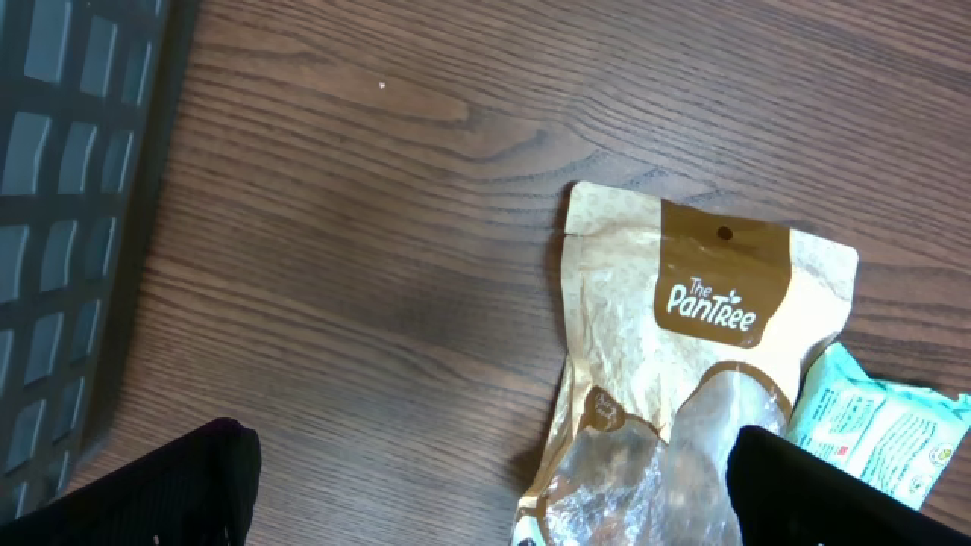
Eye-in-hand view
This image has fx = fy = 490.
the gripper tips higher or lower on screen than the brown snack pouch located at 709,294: Lower.
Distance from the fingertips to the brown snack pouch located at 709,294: 17 centimeters.
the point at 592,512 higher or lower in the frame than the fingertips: Lower.
